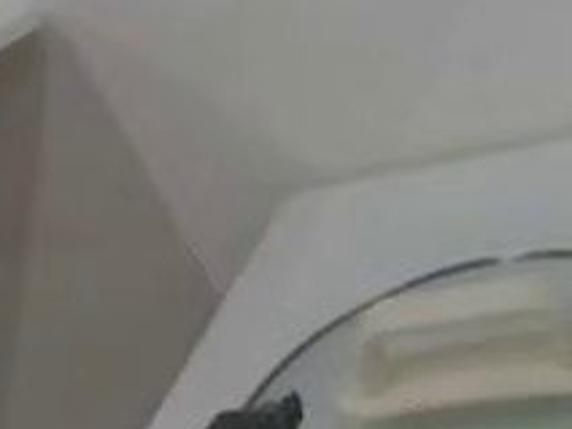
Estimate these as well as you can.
viewer distance to the spot at (249, 6)	74.2 cm.
the spot at (338, 31) camera depth	72.7 cm.
straight-line distance the spot at (379, 58) to the spot at (93, 22)	24.8 cm.
the spot at (82, 130) observed depth	84.1 cm.
camera range to the spot at (93, 22)	79.1 cm.
range to the spot at (225, 179)	81.8 cm.
direct distance the spot at (52, 168)–the spot at (225, 179)	16.7 cm.
closer one (the spot at (379, 58), the spot at (52, 168))	The spot at (379, 58).
